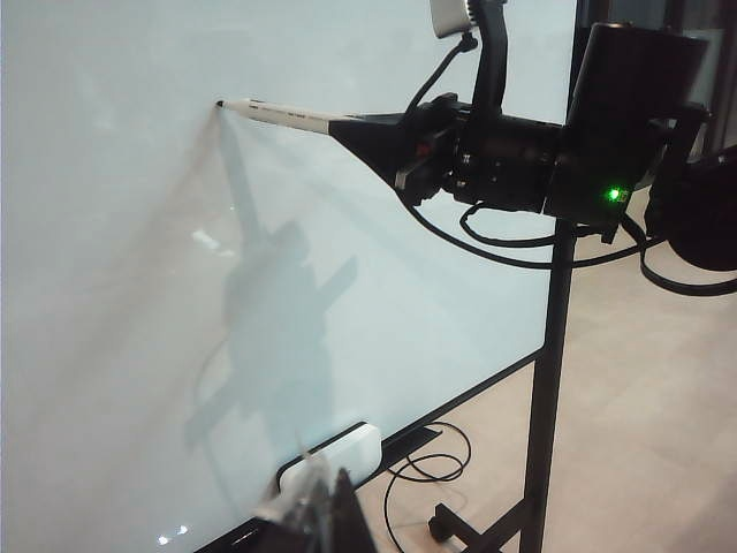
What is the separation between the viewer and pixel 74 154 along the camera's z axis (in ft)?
1.200

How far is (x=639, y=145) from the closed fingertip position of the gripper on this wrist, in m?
0.272

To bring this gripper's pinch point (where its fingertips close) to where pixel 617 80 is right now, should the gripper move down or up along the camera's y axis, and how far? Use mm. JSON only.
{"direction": "up", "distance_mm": 145}

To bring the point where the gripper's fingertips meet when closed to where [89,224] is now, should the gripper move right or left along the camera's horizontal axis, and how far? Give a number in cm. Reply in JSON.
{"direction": "left", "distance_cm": 20.2}

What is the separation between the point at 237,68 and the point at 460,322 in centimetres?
42.3

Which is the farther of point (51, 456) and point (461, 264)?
point (461, 264)

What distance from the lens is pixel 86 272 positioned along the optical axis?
0.392 metres

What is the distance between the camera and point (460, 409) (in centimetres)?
180.5

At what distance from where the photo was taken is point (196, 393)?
0.477 meters

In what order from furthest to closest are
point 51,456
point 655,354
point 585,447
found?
point 655,354
point 585,447
point 51,456

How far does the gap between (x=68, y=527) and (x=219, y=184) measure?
1.021 feet

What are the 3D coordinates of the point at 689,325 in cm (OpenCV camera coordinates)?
(131.7, 20.2, 222.9)

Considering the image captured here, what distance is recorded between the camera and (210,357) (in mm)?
477

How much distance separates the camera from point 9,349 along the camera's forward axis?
0.373 m

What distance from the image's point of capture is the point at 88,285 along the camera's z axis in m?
0.395

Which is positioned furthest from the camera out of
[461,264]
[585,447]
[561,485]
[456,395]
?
[585,447]

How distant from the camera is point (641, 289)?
8.461 feet

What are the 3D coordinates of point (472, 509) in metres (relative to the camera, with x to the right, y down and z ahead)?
(0.253, 0.622, 1.409)

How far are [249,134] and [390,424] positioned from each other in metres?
0.401

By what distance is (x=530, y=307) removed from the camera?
0.802 meters

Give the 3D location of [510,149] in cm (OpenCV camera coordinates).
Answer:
(8.1, -7.9, 32.3)

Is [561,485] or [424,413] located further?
[561,485]

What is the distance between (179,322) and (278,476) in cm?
22.0

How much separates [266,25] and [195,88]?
80 millimetres

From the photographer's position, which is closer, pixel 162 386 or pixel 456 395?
pixel 162 386

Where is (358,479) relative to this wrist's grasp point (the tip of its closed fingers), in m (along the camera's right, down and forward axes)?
(-0.014, 0.196, 0.512)

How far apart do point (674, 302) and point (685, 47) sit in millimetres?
2484
